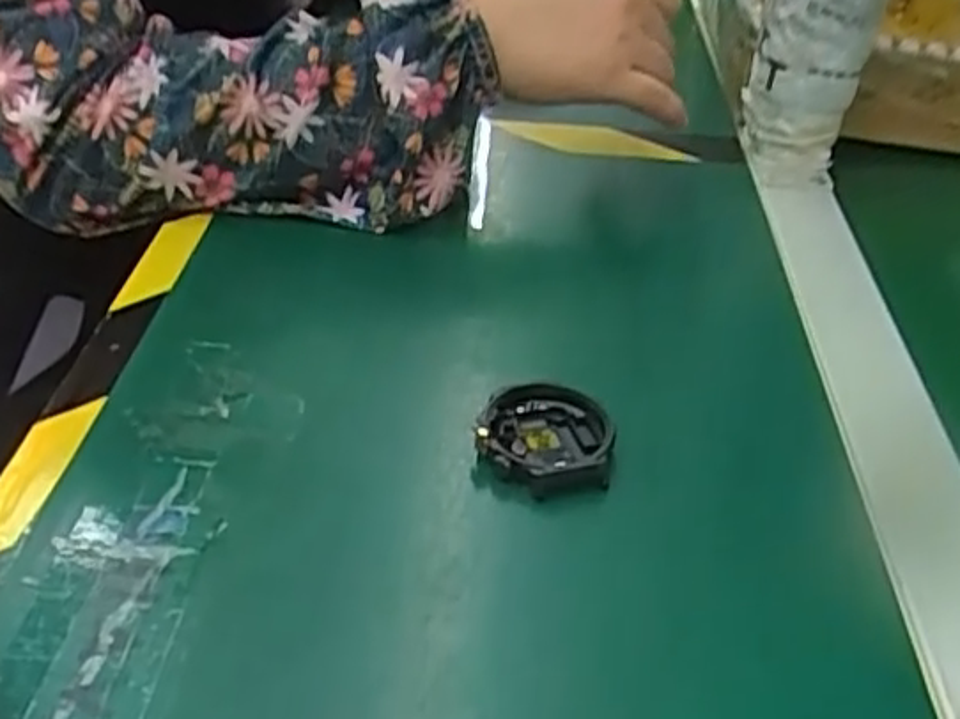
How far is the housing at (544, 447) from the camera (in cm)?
37.4
